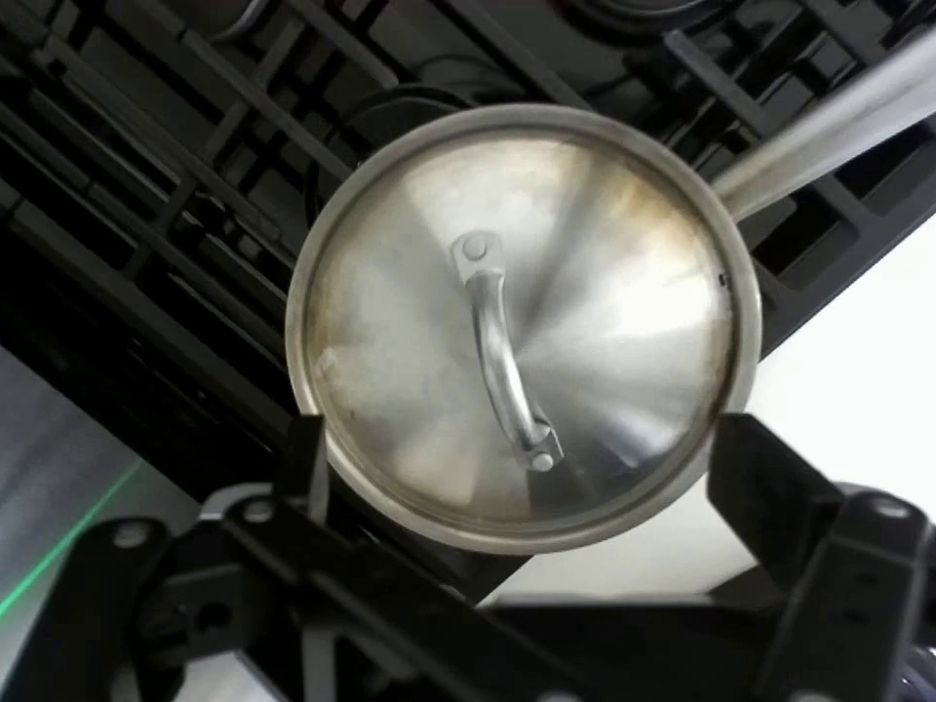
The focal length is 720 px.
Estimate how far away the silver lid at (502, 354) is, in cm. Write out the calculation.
Real span ≈ 16.5 cm
Edges: (397, 520), (643, 135)
Apparent span = sqrt((643 - 397)^2 + (520 - 135)^2) = 457 px
Depth = focal length * real span / apparent span = 720 * 16.5 / 457 = 26.0 cm
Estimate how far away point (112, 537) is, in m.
0.106
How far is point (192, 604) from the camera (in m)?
0.112
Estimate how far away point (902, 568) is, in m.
0.093
